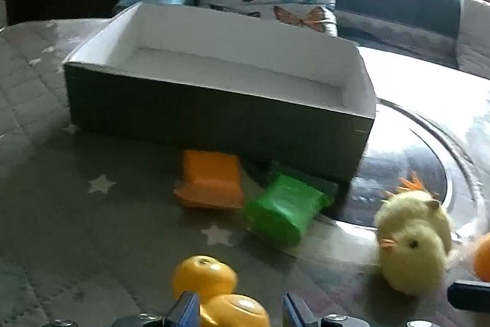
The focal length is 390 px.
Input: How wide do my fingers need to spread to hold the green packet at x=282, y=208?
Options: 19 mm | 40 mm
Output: 40 mm
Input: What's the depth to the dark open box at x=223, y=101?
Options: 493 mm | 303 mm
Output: 303 mm
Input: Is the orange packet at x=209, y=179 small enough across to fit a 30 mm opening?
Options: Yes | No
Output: No
